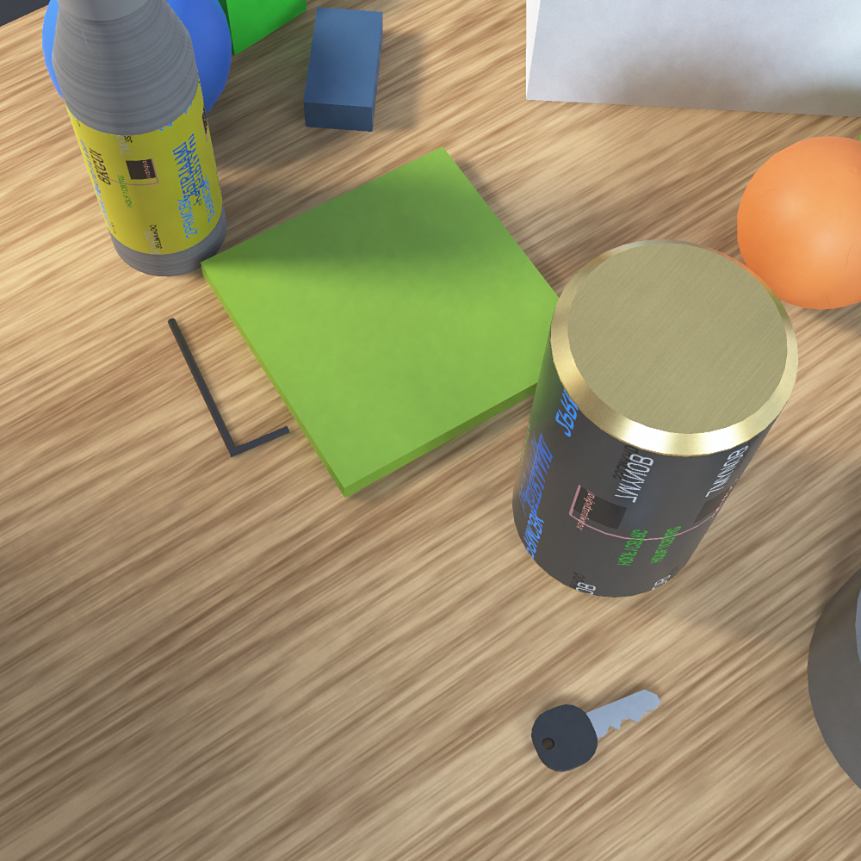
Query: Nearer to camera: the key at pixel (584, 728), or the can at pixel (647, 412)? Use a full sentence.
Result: The key at pixel (584, 728) and the can at pixel (647, 412) differ in depth, and the closer of them is the can.
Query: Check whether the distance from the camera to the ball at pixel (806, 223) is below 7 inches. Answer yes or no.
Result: no
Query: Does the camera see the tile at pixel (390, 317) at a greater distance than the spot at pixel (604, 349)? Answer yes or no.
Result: yes
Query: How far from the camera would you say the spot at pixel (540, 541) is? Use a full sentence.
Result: Along the camera's viewing axis, the spot at pixel (540, 541) is 16.2 inches out.
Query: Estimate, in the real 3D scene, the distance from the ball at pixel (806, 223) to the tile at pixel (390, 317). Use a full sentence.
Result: distance from the ball at pixel (806, 223) to the tile at pixel (390, 317) is roughly 5.9 inches
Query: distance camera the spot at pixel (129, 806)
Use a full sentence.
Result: The camera is separated from the spot at pixel (129, 806) by 15.5 inches.
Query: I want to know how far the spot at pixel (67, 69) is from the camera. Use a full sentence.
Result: In this image, the depth of the spot at pixel (67, 69) is roughly 15.3 inches.
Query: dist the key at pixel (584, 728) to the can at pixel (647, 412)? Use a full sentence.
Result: distance from the key at pixel (584, 728) to the can at pixel (647, 412) is roughly 5.1 inches
